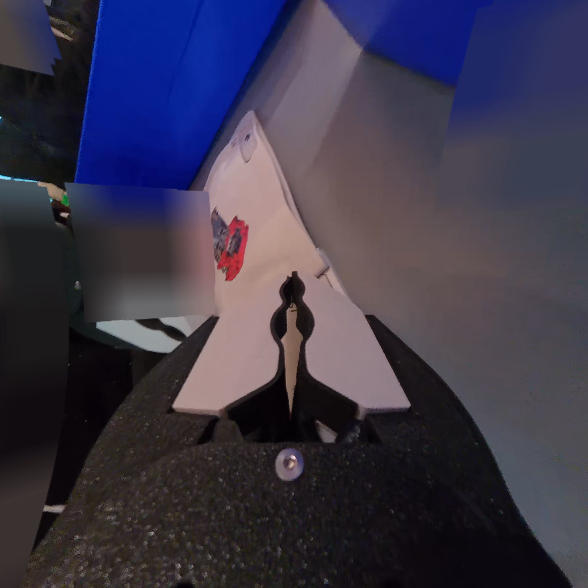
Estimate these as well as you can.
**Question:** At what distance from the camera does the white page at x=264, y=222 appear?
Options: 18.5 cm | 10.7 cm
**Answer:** 18.5 cm

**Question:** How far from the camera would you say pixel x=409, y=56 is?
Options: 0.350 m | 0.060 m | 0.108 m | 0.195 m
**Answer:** 0.108 m

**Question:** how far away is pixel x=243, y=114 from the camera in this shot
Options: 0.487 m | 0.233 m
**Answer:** 0.233 m

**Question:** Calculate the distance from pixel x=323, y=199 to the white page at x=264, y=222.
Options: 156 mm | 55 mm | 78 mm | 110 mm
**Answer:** 55 mm

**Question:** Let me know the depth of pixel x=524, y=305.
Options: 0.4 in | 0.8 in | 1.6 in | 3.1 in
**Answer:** 3.1 in

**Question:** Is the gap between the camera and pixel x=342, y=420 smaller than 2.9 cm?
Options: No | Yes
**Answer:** No

